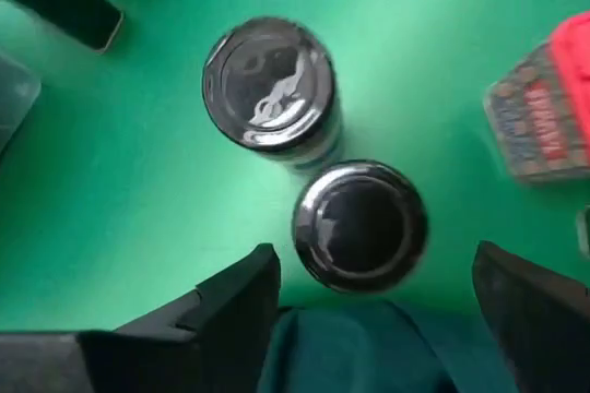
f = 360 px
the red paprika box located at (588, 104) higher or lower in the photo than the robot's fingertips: higher
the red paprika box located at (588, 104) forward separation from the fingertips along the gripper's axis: 42 mm
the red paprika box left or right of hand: right
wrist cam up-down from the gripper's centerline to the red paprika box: 44 mm up
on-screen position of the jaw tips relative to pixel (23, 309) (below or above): above
